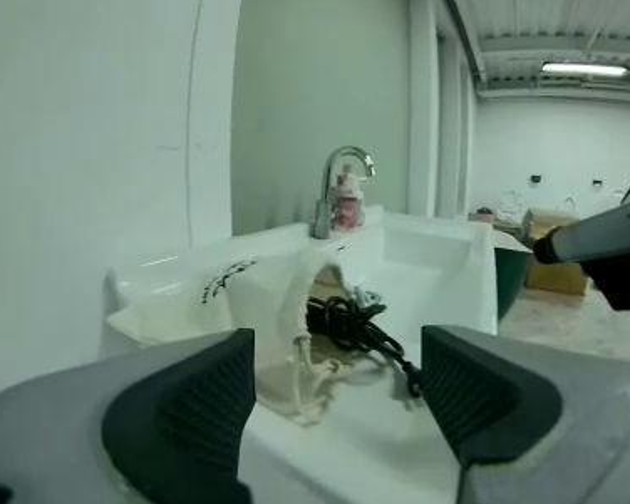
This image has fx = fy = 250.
Depth-wise, which is further back, pixel column 178, row 258 or pixel column 263, row 5?
=> Pixel column 263, row 5
Depth of pixel column 530, row 27 minus depth of pixel column 292, row 104?
=> 88.2 cm
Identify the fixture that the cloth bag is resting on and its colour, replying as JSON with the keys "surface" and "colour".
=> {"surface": "sink", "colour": "white"}
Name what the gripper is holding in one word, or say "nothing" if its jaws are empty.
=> Nothing
Check whether the spot at column 287, row 318 lies at a greater depth than pixel column 475, row 180.
=> No
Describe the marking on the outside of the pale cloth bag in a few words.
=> Black lettering or logo
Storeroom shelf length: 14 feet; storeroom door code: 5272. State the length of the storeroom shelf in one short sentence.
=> The storeroom shelf is 14 feet long.
